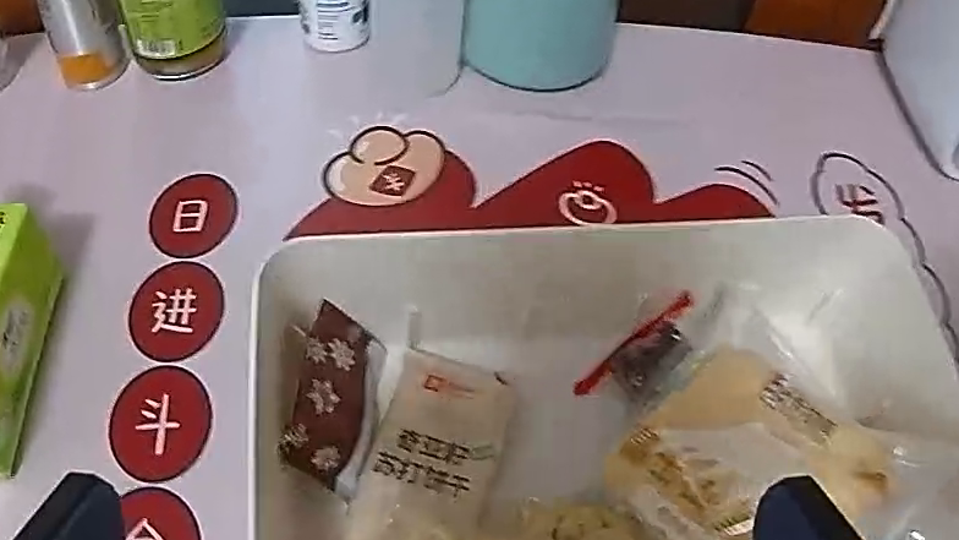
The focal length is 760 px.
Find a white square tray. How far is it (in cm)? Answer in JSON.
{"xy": [559, 255], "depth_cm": 33.8}
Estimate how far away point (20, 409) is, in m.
0.343
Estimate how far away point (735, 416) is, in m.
0.301
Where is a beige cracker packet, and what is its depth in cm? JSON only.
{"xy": [437, 445], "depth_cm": 33.9}
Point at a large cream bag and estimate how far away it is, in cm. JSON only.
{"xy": [755, 432], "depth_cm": 29.3}
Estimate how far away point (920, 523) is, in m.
0.299
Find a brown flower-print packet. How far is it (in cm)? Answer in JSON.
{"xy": [329, 402], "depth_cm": 33.0}
